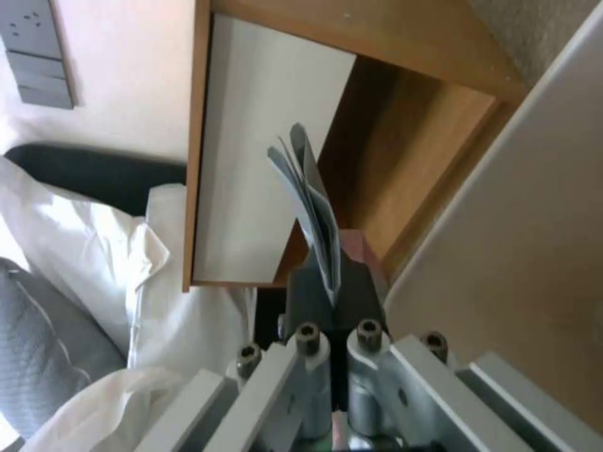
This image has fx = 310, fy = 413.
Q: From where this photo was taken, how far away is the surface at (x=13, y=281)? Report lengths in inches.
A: Looks like 22.9 inches.
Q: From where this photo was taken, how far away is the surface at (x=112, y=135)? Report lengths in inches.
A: Roughly 27.7 inches from the viewpoint.
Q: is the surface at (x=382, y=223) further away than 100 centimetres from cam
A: no
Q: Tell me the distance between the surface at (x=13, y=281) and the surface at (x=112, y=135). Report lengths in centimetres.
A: It comes to 29.1 centimetres.
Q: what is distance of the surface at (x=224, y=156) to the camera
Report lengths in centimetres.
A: Close to 37.0 centimetres.
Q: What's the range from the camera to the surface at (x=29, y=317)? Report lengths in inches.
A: The surface at (x=29, y=317) sits about 22.5 inches away.
